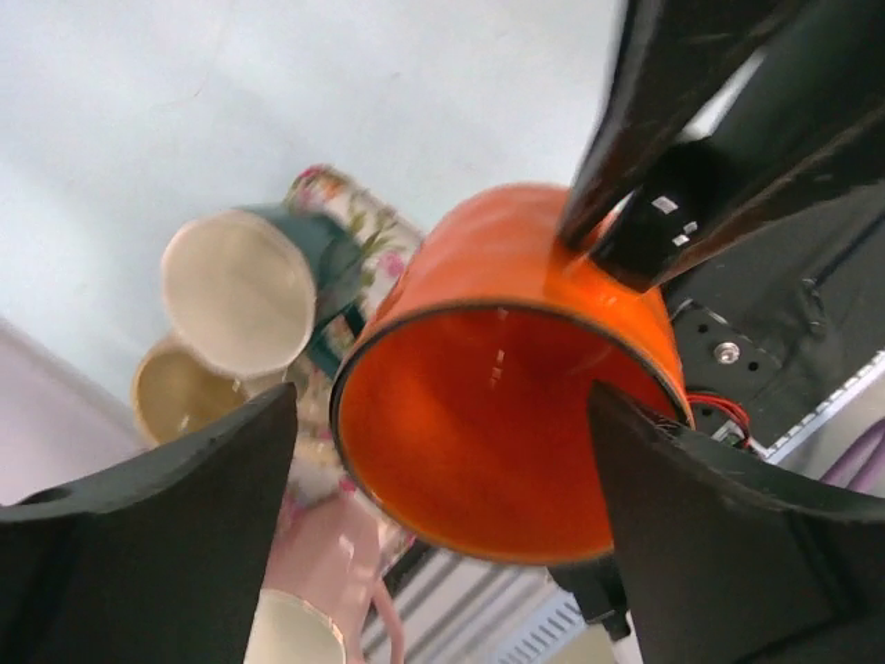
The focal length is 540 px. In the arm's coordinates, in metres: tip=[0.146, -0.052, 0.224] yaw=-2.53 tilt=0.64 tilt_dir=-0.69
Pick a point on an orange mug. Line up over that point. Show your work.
Orange mug: pixel (468, 376)
Going straight down, the gripper lands at: (465, 354)
Offset right in the picture ~ 0.001 m
Offset up in the picture ~ -0.008 m
Picture right, in the arm's axes = (cos(yaw), sin(yaw)) = (cos(-2.53), sin(-2.53)) = (-0.819, -0.574)
Picture up, in the arm's axes = (-sin(yaw), cos(yaw)) = (0.574, -0.819)
Move = offset right * picture right + offset up * picture up = 0.001 * (-0.819, -0.574) + (-0.008) * (0.574, -0.819) = (-0.005, 0.006) m
Target = tip + move = (0.146, -0.052) + (-0.005, 0.006) = (0.141, -0.046) m
Length of the move = sqrt((-0.005)**2 + 0.006**2) = 0.008 m
Lined up to begin with (within 0.02 m)? 0.008 < 0.02, so yes
